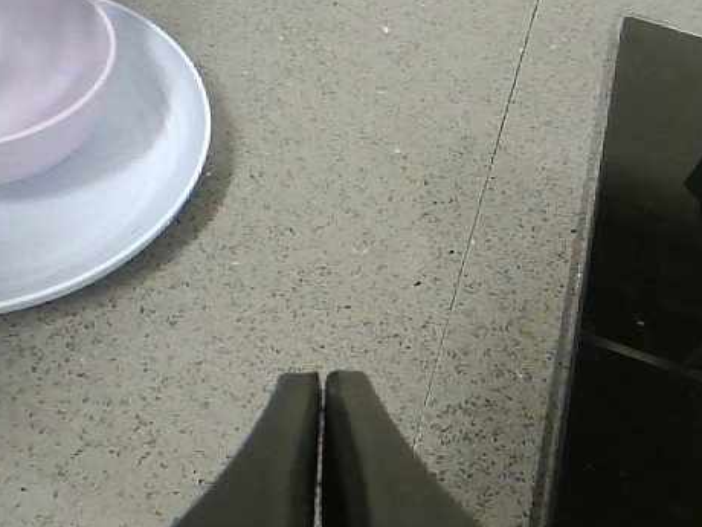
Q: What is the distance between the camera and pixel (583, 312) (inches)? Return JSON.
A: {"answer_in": 15}
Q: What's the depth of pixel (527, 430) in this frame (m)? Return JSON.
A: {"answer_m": 0.33}
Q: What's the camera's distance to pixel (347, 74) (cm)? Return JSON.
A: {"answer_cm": 46}
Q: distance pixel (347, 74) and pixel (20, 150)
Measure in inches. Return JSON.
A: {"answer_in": 8}
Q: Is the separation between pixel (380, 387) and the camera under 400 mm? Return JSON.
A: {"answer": true}
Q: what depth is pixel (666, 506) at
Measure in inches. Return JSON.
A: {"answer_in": 12}
